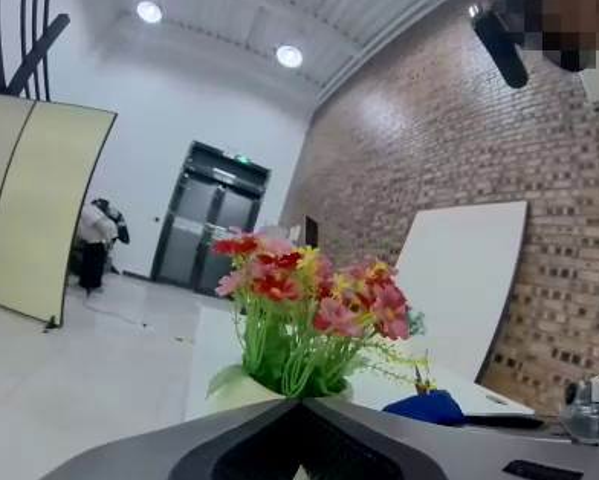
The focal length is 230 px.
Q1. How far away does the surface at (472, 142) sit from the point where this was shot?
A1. It's 64.3 in away.

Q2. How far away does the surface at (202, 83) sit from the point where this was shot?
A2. It's 189.0 in away.

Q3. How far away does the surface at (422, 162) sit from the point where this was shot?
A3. It's 82.6 in away.

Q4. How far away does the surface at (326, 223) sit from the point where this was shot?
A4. It's 136.0 in away.

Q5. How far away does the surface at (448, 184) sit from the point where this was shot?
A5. It's 68.9 in away.

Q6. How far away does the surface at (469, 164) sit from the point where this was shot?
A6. It's 63.4 in away.

